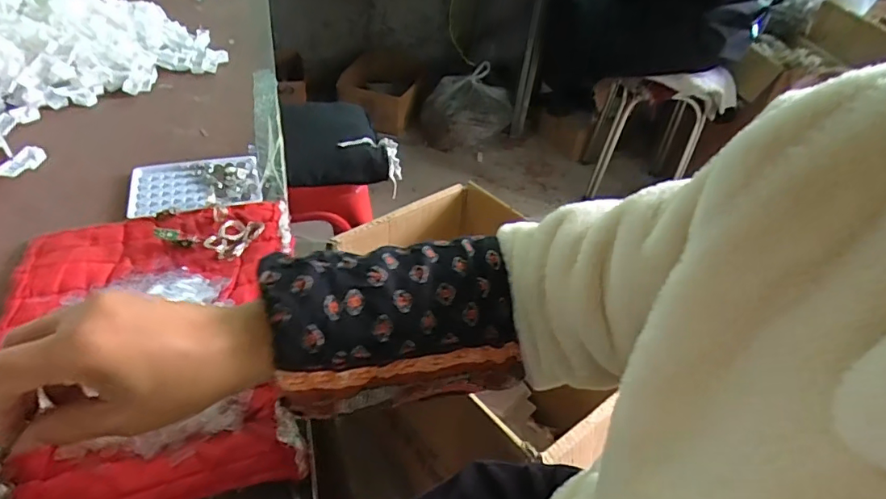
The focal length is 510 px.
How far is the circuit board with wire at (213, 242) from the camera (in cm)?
49.6
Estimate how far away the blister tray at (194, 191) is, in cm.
56.1
